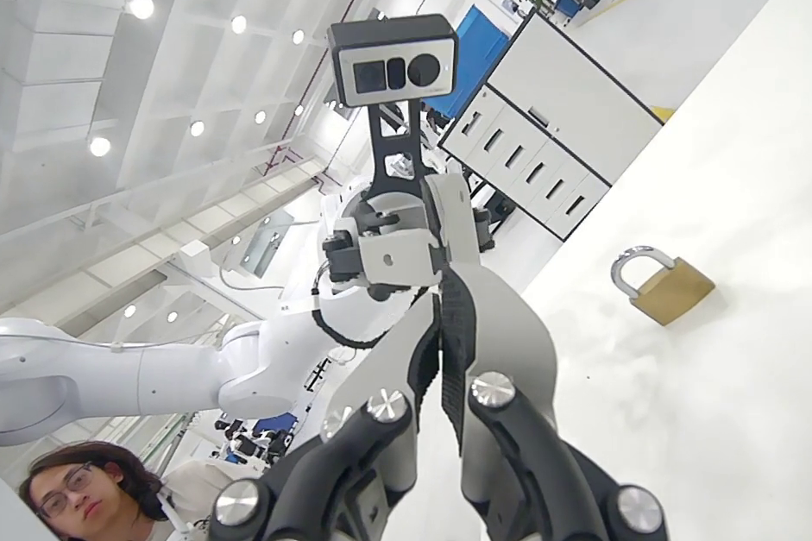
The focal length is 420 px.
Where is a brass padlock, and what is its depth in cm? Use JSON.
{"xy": [671, 286], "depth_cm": 27.7}
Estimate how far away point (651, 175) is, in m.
0.422
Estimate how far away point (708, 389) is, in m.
0.230
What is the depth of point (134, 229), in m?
4.567
